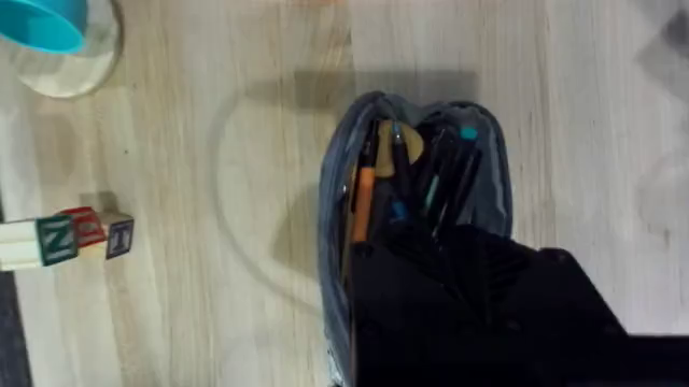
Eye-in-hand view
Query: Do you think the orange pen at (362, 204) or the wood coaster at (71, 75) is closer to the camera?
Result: orange pen
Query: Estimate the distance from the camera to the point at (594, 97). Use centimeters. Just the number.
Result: 27.6
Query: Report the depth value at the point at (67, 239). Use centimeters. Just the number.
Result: 26.1
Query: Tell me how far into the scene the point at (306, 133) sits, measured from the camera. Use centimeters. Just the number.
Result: 30.2
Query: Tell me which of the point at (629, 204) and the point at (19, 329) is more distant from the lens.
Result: point at (19, 329)
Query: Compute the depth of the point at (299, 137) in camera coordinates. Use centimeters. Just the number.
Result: 30.3
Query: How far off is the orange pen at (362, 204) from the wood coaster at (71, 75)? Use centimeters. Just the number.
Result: 25.6
